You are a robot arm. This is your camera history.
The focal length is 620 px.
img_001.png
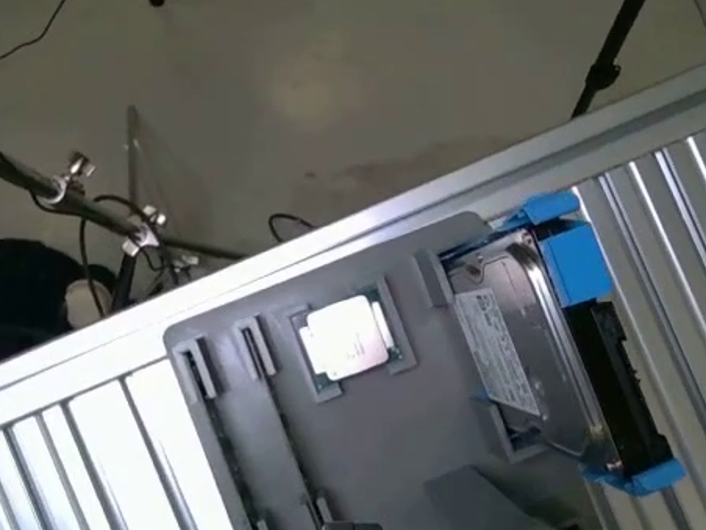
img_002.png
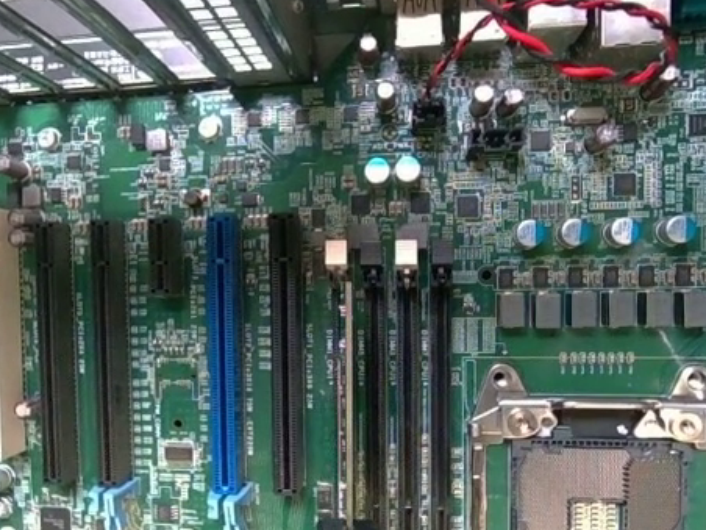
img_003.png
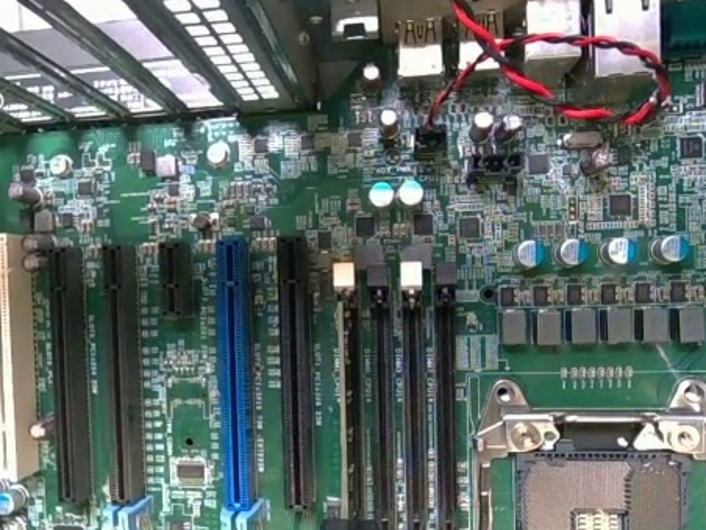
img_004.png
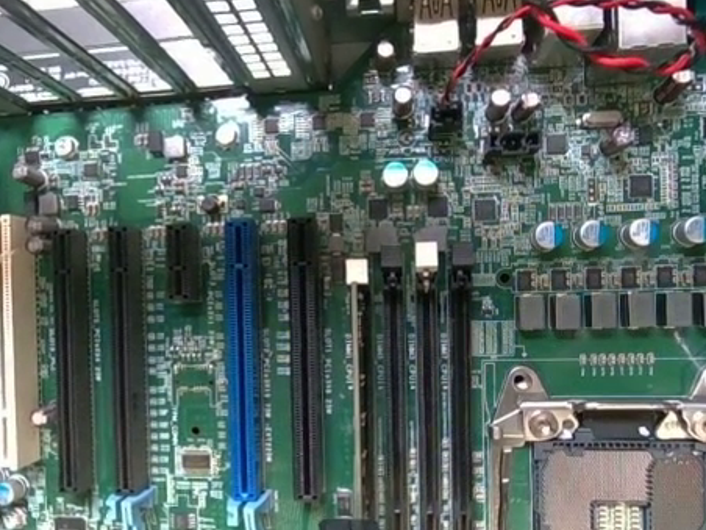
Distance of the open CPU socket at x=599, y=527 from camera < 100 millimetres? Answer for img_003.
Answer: no
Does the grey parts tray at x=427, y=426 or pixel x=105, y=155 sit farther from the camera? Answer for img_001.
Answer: pixel x=105, y=155
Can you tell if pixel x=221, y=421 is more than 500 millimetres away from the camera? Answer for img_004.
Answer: no
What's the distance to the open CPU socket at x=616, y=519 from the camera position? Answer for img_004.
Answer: 191 millimetres
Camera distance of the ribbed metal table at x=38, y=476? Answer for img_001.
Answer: 353 millimetres
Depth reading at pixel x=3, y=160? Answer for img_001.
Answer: 407 millimetres
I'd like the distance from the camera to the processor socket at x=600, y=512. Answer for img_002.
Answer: 192 millimetres
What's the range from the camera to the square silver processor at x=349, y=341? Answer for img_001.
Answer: 357 millimetres
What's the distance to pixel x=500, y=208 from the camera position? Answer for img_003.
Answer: 206 millimetres
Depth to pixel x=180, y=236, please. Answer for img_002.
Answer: 206 millimetres
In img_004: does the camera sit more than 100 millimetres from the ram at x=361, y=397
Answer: yes
